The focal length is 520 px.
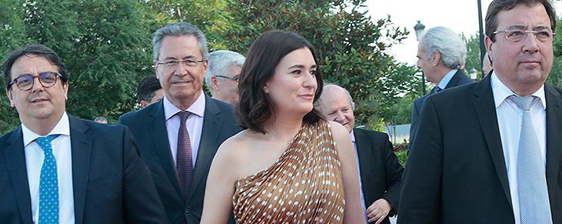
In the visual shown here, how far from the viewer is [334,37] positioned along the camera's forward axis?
28.2 feet

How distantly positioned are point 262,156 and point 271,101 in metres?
0.30

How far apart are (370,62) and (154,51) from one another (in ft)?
16.4

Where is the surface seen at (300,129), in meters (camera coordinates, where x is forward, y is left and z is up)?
(2.87, -0.11, -0.10)

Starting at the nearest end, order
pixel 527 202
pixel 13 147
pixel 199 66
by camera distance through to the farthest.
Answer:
pixel 527 202
pixel 13 147
pixel 199 66

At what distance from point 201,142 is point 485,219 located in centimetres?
189

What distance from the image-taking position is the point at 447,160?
2.63m

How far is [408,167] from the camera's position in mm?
2723

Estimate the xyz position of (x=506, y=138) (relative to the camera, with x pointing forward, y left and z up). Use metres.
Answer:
(2.64, -1.15, -0.14)

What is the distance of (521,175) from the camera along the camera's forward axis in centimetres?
254

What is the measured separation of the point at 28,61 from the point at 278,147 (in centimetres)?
157

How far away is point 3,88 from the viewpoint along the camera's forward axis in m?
23.7

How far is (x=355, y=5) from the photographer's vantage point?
867 centimetres

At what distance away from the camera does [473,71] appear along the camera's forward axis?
3207 centimetres

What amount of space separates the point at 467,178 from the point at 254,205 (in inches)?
42.1

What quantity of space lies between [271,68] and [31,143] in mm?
1499

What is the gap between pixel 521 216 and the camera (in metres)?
2.50

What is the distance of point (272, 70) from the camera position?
2714 mm

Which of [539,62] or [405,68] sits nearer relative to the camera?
[539,62]

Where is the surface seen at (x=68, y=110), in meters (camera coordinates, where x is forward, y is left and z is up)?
(25.78, 10.40, 0.07)

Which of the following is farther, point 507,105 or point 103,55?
point 103,55

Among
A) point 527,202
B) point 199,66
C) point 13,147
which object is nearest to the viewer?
point 527,202

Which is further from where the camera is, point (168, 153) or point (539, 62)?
point (168, 153)
